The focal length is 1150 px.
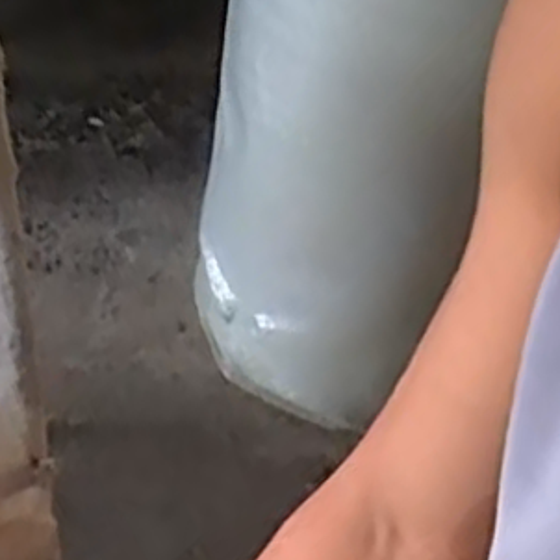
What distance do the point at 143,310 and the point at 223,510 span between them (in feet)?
1.353

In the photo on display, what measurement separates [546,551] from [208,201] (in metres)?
1.484

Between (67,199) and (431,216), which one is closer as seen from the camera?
(431,216)

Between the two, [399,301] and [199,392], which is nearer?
[399,301]

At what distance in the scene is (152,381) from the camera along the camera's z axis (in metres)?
1.904

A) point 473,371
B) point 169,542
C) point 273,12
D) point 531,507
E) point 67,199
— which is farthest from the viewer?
point 67,199

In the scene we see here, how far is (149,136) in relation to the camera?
2345mm

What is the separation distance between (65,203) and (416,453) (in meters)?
1.844

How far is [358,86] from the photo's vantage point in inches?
57.33

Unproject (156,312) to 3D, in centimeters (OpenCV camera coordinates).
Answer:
(-21.6, 5.7, 201.8)

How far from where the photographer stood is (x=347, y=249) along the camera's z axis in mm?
1589

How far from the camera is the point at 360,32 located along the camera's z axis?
1.411 m

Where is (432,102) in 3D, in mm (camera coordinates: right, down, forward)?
(191, -222, 1452)

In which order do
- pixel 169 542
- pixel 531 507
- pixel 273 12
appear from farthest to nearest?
pixel 169 542
pixel 273 12
pixel 531 507

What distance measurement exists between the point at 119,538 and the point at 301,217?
55.1cm

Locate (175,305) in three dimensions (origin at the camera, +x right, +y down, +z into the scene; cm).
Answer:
(-18.5, 4.4, 203.2)

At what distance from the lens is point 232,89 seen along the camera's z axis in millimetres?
1627

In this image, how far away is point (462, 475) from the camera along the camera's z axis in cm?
40.5

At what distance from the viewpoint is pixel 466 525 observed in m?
0.423

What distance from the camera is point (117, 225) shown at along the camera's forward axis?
214.2 centimetres

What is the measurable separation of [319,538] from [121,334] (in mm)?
1535

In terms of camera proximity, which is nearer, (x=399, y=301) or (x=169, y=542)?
(x=399, y=301)

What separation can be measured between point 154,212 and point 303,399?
553 millimetres
